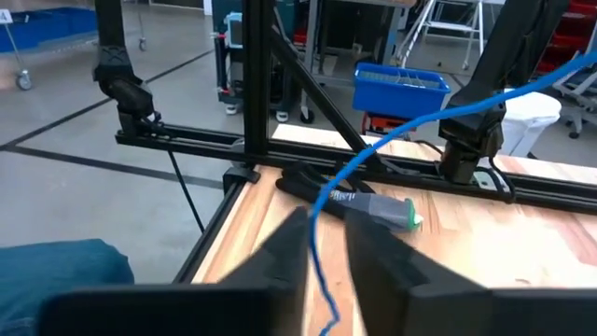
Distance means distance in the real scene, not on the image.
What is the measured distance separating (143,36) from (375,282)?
5.00 m

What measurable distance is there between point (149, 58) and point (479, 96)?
13.276ft

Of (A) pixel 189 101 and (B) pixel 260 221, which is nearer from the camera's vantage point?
(B) pixel 260 221

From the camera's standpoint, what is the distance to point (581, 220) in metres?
0.48

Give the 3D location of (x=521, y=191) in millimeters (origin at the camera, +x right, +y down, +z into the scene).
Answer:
(384, 38, 518)

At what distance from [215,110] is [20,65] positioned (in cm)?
186.5

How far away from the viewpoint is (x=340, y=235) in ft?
1.37

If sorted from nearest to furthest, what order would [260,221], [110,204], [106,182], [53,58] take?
1. [260,221]
2. [110,204]
3. [106,182]
4. [53,58]

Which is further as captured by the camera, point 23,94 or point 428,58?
point 428,58

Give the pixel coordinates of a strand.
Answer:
(438, 118)

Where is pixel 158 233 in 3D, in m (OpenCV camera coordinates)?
(-0.646, 0.292, 1.371)

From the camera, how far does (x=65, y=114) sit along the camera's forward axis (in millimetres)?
2317

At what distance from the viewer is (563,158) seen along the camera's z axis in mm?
2345

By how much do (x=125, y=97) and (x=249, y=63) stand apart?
0.24 m

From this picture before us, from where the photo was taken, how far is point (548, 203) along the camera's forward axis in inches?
19.82

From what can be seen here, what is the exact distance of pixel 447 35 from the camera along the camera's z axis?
4468 millimetres

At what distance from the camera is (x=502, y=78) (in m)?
0.43

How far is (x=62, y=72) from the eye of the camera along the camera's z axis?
3.07 metres
